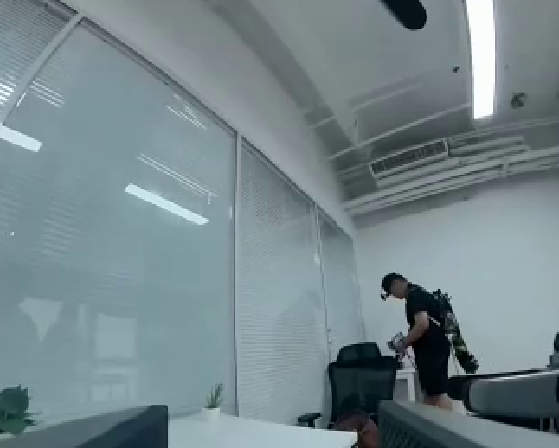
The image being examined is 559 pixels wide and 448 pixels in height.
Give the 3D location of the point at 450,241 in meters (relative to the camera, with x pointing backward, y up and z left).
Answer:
(-2.810, -0.138, -2.044)

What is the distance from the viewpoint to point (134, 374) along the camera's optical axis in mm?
672

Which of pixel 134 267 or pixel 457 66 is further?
pixel 457 66

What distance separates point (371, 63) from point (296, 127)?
92.4 centimetres

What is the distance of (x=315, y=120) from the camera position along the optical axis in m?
3.003

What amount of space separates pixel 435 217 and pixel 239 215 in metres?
2.693

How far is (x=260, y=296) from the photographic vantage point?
4.403ft

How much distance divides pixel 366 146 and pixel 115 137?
2.860 metres

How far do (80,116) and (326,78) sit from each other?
7.026ft

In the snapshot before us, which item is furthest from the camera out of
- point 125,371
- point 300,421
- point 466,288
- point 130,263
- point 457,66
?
point 466,288

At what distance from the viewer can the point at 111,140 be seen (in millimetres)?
884

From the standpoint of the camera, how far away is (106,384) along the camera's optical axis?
588mm

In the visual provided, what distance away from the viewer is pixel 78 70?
0.822 meters

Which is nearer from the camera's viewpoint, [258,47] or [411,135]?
[258,47]

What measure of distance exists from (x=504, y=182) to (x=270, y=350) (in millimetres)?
3448

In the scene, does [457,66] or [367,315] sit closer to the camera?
[457,66]

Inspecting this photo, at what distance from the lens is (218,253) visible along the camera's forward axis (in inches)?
46.95

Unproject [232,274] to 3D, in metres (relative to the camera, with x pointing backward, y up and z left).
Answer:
(-1.227, -0.237, 0.226)

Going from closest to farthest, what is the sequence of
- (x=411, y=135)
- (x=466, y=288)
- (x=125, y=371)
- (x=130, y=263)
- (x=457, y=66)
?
(x=125, y=371) → (x=130, y=263) → (x=457, y=66) → (x=466, y=288) → (x=411, y=135)

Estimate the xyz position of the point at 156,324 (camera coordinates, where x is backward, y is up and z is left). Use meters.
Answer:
(-0.810, -0.336, 0.432)

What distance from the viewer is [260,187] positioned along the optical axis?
5.598 ft

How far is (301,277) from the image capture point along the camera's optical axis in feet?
5.930

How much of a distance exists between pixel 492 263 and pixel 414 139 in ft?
5.722
